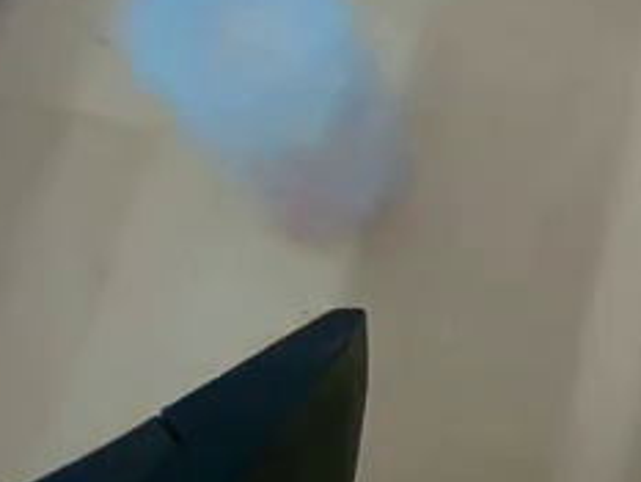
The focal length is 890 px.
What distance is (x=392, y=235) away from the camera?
0.584ft

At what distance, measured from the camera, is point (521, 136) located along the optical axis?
17.7 centimetres

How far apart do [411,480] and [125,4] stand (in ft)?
0.39

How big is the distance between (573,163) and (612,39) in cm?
2.9

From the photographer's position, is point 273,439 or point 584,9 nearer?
point 273,439

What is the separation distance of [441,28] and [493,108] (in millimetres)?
22

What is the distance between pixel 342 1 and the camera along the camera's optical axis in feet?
0.64

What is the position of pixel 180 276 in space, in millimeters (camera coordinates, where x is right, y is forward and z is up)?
(-27, 186, -7)

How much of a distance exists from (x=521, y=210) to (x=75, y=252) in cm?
9.0

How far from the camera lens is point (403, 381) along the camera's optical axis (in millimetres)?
170

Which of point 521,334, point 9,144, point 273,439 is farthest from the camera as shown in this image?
point 9,144

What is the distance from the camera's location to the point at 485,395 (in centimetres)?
16.5

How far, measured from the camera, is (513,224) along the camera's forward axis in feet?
0.57

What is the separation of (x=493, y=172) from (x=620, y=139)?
2.7cm

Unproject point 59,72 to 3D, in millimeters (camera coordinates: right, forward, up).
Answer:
(-55, 205, 37)

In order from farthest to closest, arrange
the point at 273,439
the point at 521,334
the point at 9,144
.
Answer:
the point at 9,144 → the point at 521,334 → the point at 273,439

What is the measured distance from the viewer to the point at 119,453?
74 millimetres

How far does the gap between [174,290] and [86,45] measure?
6.0 centimetres

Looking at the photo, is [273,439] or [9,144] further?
[9,144]

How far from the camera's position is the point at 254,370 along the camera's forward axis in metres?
0.09

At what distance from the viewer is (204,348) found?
0.18 meters

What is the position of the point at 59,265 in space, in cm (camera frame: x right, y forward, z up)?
(-5.1, 19.2, -0.5)
